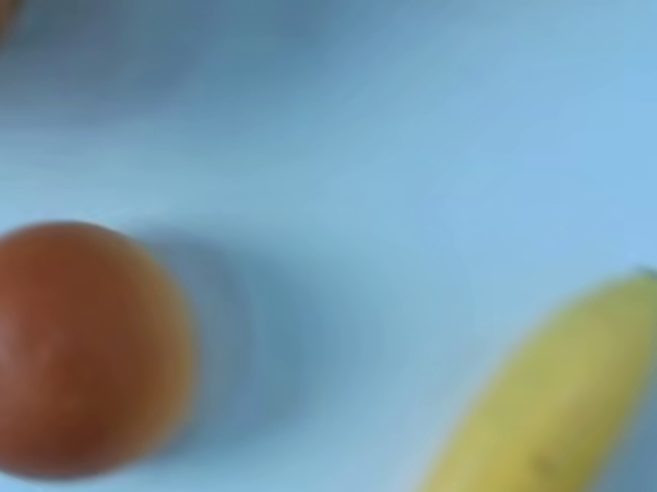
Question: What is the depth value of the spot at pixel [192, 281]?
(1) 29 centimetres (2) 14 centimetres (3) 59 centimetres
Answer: 1

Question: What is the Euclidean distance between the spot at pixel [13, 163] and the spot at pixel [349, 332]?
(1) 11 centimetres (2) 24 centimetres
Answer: 1

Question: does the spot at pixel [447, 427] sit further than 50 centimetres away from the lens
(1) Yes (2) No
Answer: 2

